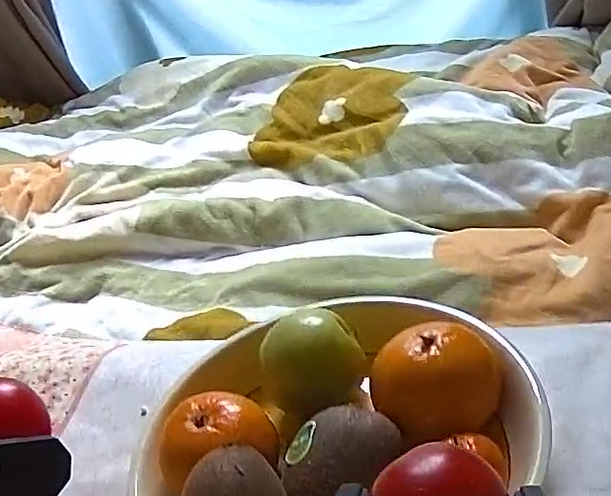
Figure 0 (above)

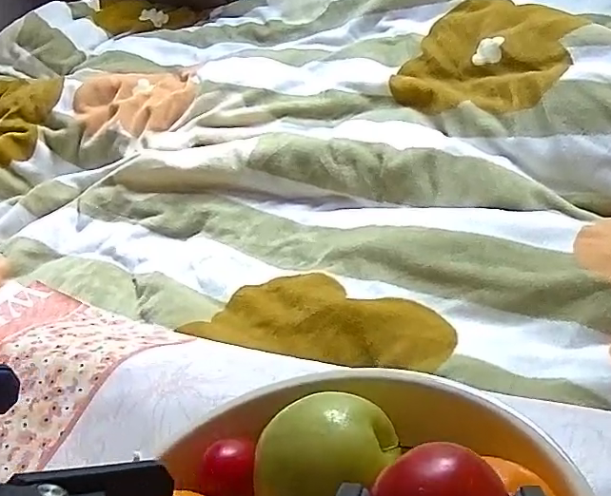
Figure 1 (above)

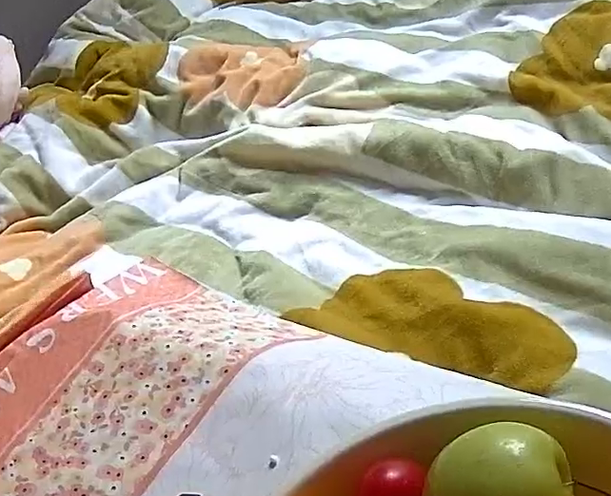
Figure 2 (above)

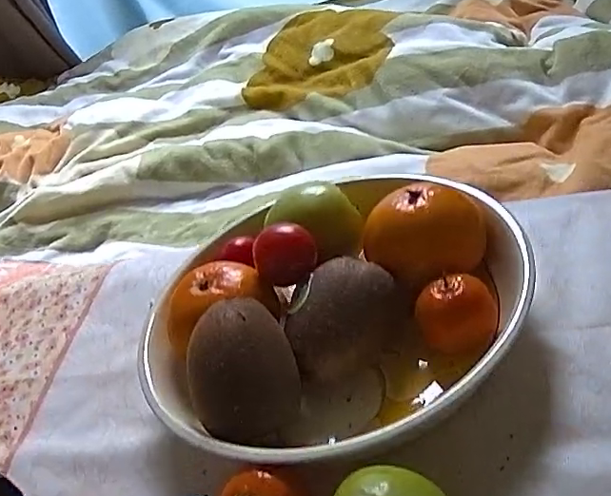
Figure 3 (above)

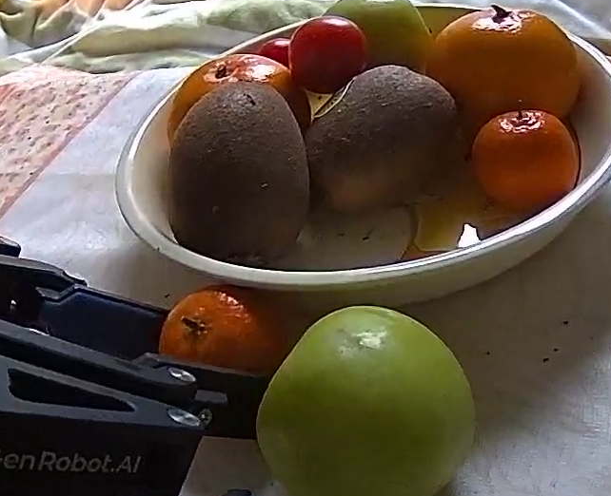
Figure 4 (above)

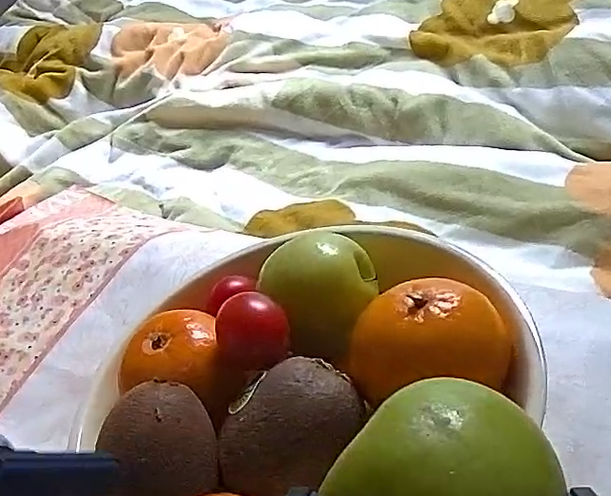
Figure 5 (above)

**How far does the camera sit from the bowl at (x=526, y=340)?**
I'd estimate 25.9 centimeters.

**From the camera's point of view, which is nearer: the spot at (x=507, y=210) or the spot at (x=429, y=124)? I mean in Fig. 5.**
The spot at (x=507, y=210) is the nearer one.

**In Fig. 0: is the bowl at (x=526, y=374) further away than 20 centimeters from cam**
yes

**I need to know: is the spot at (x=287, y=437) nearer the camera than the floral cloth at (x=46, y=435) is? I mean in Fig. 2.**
yes

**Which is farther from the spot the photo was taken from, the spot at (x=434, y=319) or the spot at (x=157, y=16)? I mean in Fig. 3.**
The spot at (x=157, y=16) is further.

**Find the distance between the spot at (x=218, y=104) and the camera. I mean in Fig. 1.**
It's roughly 105.4 centimeters from the lens.

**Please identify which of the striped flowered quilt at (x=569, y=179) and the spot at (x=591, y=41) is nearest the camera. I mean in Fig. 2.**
The striped flowered quilt at (x=569, y=179).

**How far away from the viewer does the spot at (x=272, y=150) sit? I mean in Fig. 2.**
94.0 centimeters or so.

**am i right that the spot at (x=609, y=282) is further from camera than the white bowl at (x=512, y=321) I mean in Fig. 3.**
yes

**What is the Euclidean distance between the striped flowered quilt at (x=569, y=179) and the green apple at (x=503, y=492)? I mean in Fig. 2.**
Somewhere around 55.5 centimeters.

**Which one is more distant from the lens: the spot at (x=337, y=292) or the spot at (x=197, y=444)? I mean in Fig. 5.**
The spot at (x=337, y=292).

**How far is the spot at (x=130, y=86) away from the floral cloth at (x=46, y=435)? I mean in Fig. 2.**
approx 87.3 centimeters

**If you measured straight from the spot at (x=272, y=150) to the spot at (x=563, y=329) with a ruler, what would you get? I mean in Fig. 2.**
I get 49.7 centimeters.

